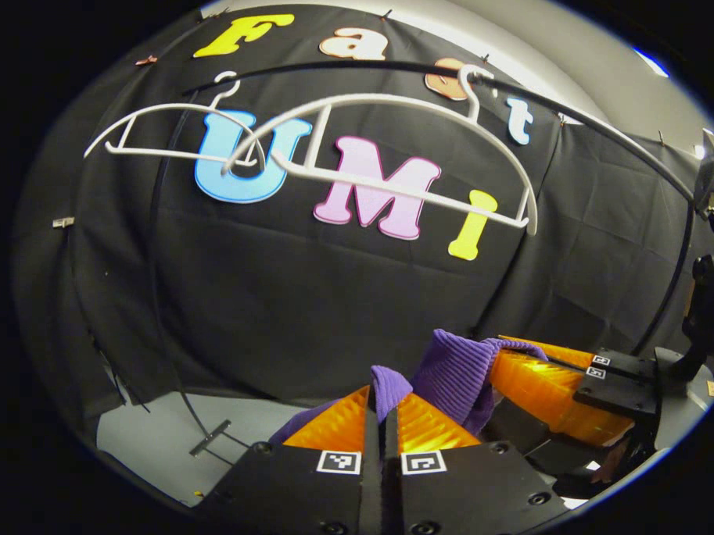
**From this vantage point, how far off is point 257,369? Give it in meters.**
The camera is separated from point 257,369 by 0.828 m.

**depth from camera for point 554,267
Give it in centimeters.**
From where the picture was taken, point 554,267 is about 87.4 cm away.

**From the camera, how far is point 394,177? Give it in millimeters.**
Relative to the camera, point 394,177 sits at a depth of 716 mm.

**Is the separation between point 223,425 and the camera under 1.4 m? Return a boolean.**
True

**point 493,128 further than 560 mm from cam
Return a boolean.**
True

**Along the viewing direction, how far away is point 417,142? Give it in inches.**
Point 417,142 sits 27.2 in from the camera.

